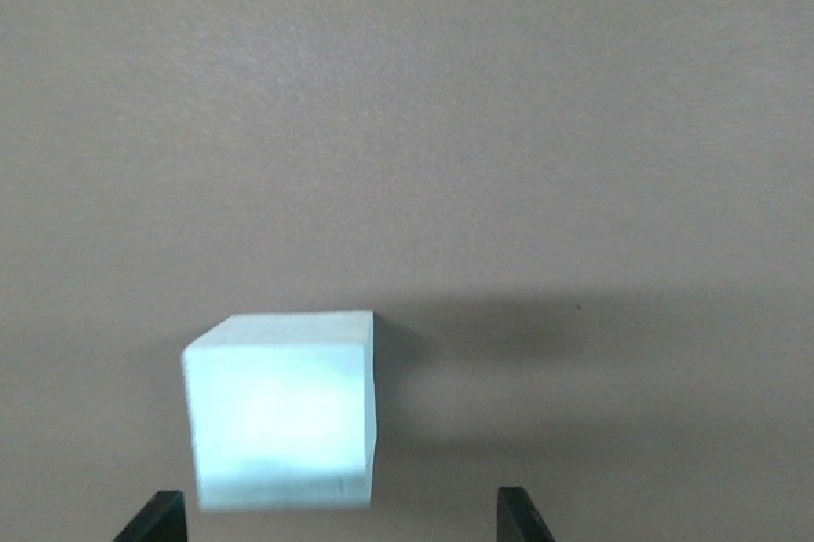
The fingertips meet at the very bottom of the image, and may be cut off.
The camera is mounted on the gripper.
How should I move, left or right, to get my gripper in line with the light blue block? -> left
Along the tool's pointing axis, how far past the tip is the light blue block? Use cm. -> 1.2 centimeters
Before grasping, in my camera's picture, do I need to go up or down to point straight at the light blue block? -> up
